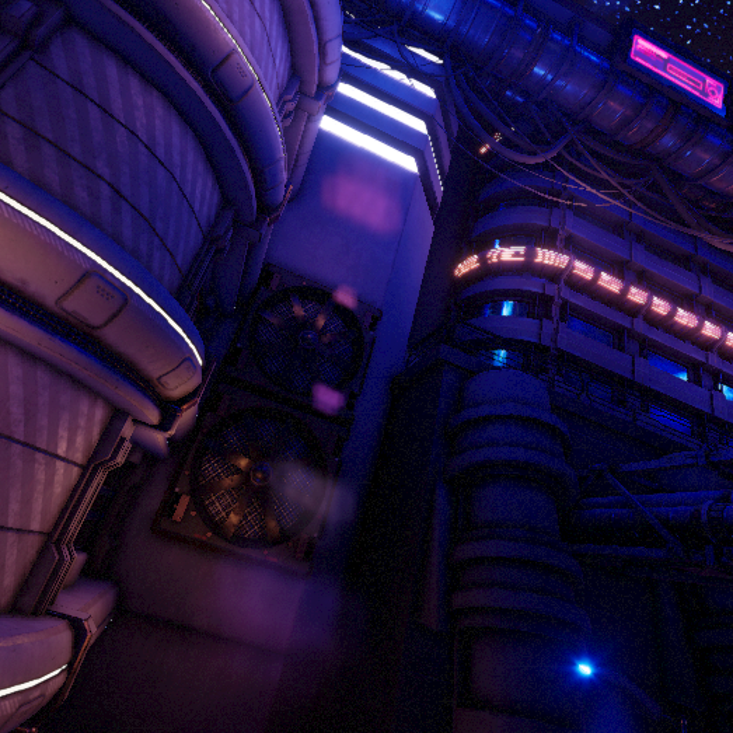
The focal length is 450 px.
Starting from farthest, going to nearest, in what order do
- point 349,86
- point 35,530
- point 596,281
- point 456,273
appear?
point 456,273 > point 596,281 > point 349,86 > point 35,530

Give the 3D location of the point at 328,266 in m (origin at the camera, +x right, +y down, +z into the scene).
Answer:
(-1.42, -3.63, 16.02)

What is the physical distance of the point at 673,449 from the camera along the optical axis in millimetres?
16402

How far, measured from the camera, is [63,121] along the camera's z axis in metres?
5.90

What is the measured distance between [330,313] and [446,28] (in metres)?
17.2

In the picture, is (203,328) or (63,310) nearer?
(63,310)

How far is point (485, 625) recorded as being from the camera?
955 cm

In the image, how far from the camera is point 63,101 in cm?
594

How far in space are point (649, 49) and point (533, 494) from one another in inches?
972

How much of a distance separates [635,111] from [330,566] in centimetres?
2618

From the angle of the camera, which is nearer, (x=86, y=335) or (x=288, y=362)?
(x=86, y=335)

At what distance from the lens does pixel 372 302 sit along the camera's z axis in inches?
638

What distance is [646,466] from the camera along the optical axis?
11.1 metres

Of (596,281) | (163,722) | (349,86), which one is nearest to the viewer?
(163,722)

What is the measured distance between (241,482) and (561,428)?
8.57 meters

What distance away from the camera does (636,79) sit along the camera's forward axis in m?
23.1

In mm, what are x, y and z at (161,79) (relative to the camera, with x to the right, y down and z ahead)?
(-3301, -4622, 6744)

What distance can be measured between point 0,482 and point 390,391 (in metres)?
13.5

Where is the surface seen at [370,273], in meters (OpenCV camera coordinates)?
(0.10, -3.47, 16.57)

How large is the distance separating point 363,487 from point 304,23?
44.6 ft

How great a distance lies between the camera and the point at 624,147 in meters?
26.6

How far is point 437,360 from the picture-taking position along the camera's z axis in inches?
567
